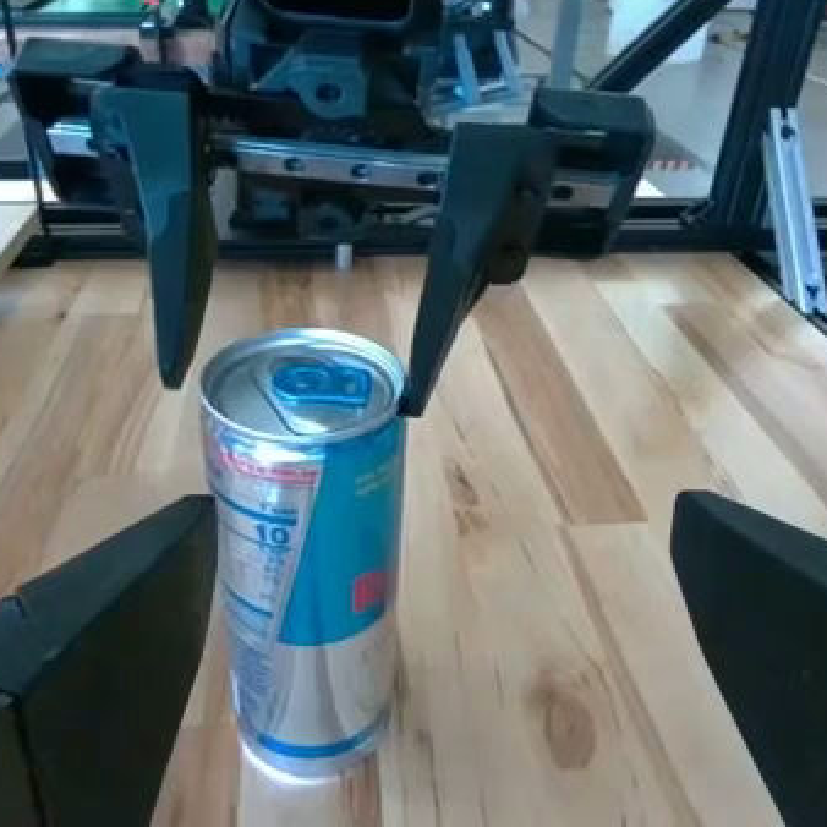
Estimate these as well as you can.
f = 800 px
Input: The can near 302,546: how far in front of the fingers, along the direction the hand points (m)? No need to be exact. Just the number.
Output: 0.07
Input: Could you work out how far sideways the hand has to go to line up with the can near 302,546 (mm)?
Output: left by 29
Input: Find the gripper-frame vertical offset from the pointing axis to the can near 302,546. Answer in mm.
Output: down by 46
